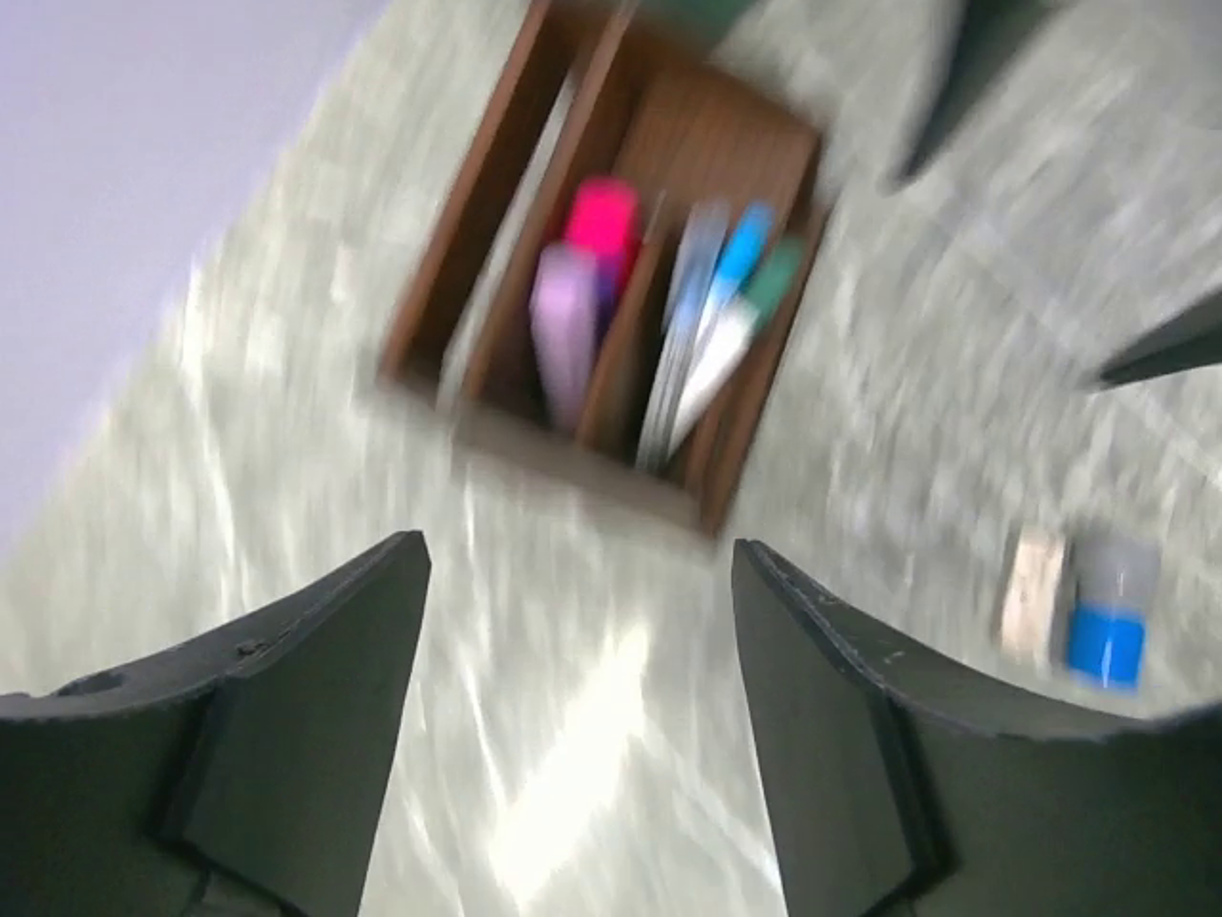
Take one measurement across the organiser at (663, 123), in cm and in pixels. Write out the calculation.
True span ≈ 18.6 cm
Opposite edges: (540, 471), (695, 53)
Span in pixels = √((695 − 540)² + (471 − 53)²) = 446 px
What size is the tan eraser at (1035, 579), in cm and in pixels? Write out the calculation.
True span ≈ 6.2 cm
Opposite edges: (1019, 659), (1045, 532)
Span in pixels = √((1045 − 1019)² + (659 − 532)²) = 130 px
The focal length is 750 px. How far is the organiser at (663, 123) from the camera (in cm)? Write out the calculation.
Depth = focal length × true span ÷ span in pixels = 750 × 18.6 ÷ 446 = 31.3 cm
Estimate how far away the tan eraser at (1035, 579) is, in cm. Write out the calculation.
Depth = focal length × true span ÷ span in pixels = 750 × 6.2 ÷ 130 = 35.8 cm
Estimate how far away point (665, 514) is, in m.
0.31
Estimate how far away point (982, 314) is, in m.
0.38
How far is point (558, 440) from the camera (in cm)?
28.4
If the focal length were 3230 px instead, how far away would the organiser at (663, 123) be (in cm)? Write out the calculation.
Depth = focal length × true span ÷ span in pixels = 3230 × 18.6 ÷ 446 = 134.7 cm
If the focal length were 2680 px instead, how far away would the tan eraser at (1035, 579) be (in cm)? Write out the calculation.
Depth = focal length × true span ÷ span in pixels = 2680 × 6.2 ÷ 130 = 127.8 cm
